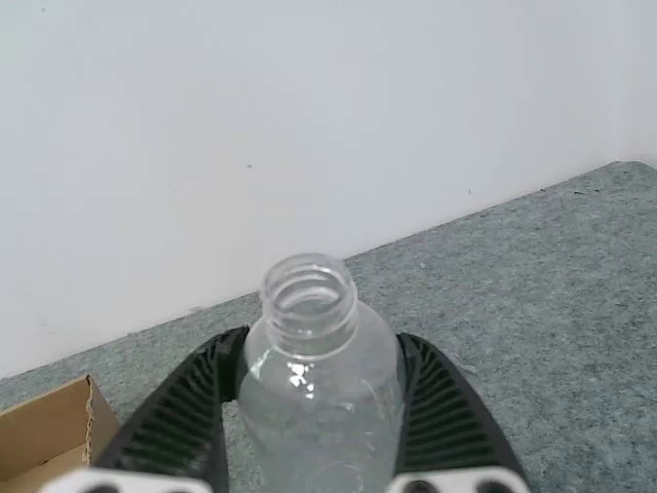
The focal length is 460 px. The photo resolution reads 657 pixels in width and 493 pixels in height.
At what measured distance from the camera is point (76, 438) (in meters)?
0.34

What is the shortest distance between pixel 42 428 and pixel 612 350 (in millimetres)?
403

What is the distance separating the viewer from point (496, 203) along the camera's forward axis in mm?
552

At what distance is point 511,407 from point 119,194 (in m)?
0.37

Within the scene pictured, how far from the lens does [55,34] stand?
372mm

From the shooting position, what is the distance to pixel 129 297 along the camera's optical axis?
1.544 feet

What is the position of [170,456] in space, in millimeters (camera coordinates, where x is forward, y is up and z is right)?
(84, -38, -30)

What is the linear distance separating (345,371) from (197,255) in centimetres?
38.9

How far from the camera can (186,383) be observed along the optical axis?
10.1cm

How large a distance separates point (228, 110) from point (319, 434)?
0.37 m

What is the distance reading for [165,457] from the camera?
0.08 metres

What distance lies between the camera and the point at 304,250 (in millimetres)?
505

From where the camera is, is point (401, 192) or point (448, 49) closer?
point (448, 49)

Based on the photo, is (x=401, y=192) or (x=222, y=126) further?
(x=401, y=192)

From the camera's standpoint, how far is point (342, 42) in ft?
1.41

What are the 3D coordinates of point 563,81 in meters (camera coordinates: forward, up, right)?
(0.509, 0.181, 0.246)

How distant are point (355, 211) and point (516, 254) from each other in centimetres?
17.0

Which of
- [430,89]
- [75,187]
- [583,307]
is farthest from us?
[430,89]

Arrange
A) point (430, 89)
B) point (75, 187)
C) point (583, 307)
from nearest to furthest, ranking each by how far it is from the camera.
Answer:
point (583, 307)
point (75, 187)
point (430, 89)

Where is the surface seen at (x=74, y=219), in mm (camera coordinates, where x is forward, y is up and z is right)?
(429, 26, -244)

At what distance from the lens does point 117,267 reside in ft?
1.50

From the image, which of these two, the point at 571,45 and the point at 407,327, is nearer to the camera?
the point at 407,327

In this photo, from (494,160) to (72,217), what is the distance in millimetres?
439
